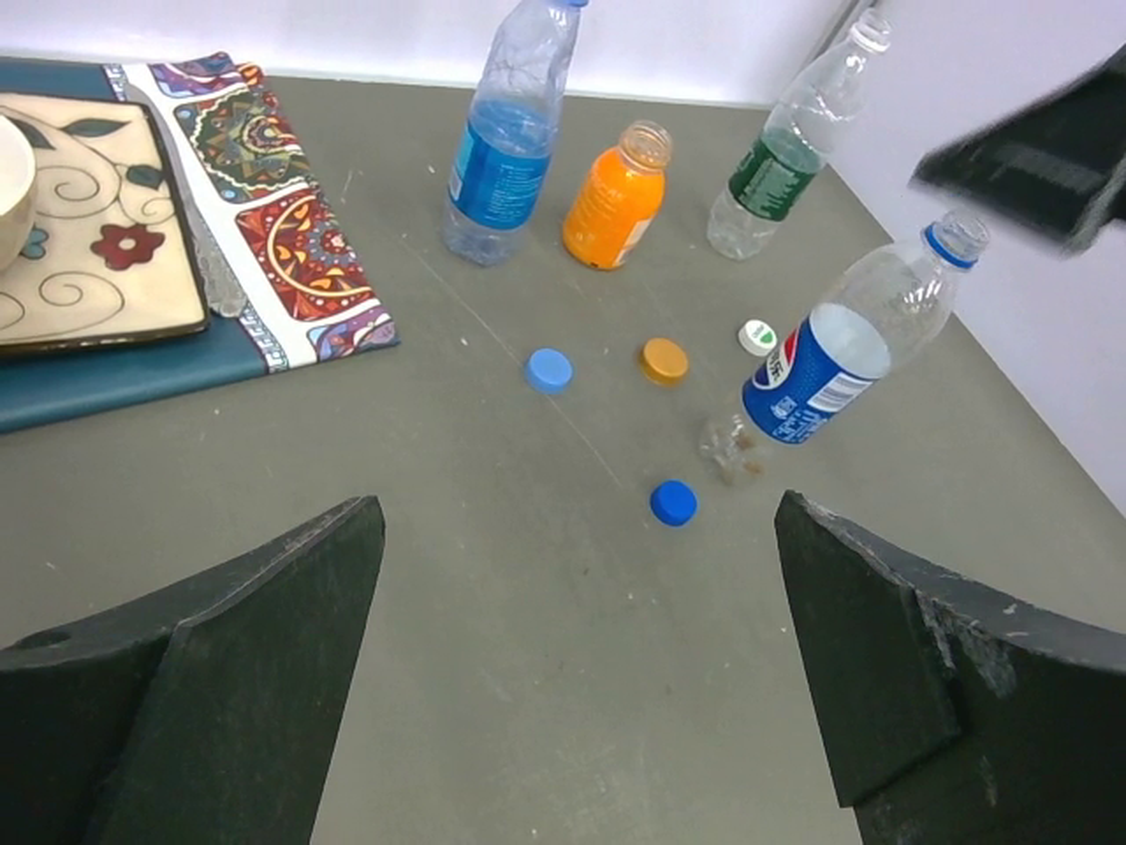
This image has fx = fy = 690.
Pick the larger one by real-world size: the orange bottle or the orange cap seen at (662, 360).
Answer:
orange bottle
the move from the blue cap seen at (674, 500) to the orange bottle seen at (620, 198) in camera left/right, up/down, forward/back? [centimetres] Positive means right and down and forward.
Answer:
-3.3, -22.6, 5.9
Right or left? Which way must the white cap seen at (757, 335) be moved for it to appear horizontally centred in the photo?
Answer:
left
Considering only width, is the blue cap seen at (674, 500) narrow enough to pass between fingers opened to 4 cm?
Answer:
yes
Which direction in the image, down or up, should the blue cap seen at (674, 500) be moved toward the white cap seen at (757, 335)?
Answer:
up
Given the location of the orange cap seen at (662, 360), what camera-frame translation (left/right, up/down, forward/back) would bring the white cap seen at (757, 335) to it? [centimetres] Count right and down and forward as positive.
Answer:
-9.1, 2.7, -6.1
